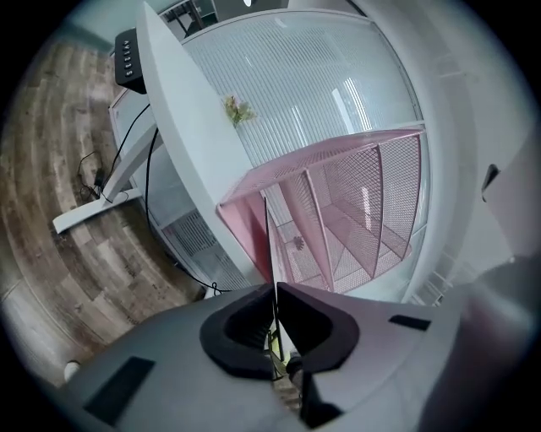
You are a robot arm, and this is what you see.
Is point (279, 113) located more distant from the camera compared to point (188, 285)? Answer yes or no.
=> No
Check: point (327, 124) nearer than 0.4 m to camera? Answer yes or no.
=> No
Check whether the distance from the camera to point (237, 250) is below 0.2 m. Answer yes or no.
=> Yes
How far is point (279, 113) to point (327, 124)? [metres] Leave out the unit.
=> 0.274
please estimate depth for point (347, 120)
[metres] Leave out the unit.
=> 0.577
